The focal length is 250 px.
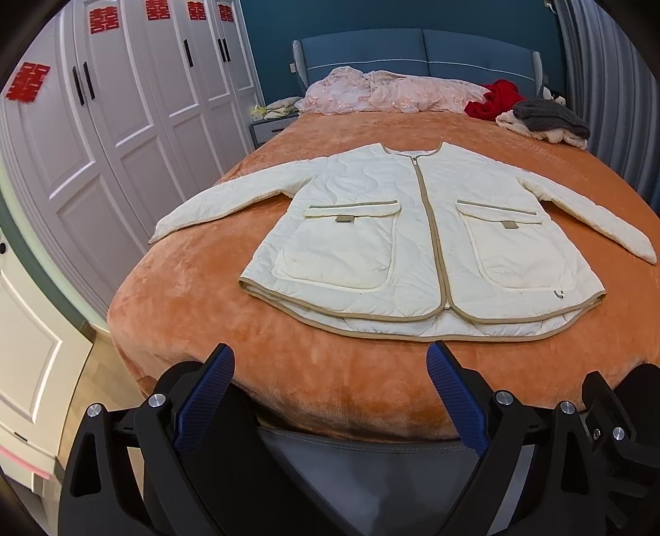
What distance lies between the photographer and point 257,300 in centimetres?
31.9

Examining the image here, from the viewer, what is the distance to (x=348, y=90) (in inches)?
48.45

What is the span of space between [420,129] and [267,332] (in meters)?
0.952

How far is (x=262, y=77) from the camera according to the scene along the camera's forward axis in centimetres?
166.1

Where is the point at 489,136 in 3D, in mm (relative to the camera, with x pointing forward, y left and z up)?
(768, -636, 565)

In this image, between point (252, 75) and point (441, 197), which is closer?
point (441, 197)

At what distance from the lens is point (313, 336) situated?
27.2 cm

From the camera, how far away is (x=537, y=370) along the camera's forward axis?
19.3 cm

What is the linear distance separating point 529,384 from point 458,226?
24.1 centimetres

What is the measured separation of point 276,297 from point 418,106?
137.5 centimetres

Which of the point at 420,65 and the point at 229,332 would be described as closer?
the point at 229,332

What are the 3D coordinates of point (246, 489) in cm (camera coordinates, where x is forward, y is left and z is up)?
(16.0, 7.5, -18.9)

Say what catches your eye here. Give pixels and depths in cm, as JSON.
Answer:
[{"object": "red garment", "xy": [493, 99], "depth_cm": 98.1}, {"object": "cream quilted jacket", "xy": [416, 239], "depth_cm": 33.5}, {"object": "orange bed cover", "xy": [288, 371], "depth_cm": 25.1}, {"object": "pink quilt", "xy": [383, 93], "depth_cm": 116.3}]

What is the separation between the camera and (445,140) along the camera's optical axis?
2.365ft

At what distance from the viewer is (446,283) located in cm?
26.8

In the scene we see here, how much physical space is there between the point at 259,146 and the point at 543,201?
1999 mm

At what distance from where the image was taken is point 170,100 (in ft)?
3.080

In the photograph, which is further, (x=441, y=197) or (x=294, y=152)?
(x=294, y=152)
